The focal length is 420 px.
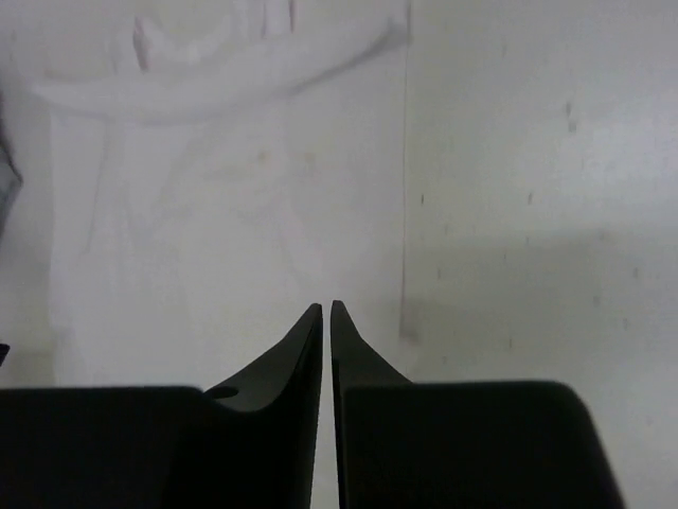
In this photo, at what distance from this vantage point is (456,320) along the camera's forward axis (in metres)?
0.218

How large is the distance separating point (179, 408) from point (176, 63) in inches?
12.82

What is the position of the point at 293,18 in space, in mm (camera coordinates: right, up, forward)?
(-28, 145, 250)

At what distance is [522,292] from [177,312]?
9.67 inches

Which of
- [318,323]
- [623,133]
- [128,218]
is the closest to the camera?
[318,323]

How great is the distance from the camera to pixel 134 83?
1.060 ft

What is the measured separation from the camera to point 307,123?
251mm

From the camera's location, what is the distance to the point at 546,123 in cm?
19.1

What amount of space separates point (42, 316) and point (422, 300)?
15.61 inches

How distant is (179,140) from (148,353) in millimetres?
172

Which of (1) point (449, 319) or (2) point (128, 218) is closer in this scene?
(1) point (449, 319)

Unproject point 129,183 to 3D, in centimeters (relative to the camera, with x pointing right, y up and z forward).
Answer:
(-17.1, 6.0, 33.5)

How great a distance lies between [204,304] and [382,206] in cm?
15.6

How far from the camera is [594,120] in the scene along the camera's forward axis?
182mm

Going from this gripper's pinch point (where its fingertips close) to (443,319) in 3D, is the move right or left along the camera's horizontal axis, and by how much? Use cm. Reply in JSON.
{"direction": "right", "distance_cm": 5.9}

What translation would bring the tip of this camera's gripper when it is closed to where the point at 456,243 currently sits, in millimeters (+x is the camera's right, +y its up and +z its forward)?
(64, 27, 66)

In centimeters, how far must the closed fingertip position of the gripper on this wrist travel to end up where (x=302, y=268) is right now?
11.4

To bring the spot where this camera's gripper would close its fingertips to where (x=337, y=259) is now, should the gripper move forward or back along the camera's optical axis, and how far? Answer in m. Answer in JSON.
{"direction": "forward", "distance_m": 0.099}

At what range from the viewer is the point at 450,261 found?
217 mm

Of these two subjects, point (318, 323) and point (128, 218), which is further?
point (128, 218)

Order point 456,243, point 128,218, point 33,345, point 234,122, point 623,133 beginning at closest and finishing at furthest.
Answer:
1. point 623,133
2. point 456,243
3. point 234,122
4. point 128,218
5. point 33,345

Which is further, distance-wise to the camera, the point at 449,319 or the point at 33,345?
the point at 33,345

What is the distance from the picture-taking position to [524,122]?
0.195 metres

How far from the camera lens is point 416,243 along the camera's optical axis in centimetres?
22.5

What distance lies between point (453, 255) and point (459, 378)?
65mm

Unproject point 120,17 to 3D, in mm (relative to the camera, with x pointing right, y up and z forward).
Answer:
(-174, 190, 325)

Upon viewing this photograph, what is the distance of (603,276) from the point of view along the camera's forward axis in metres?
0.185
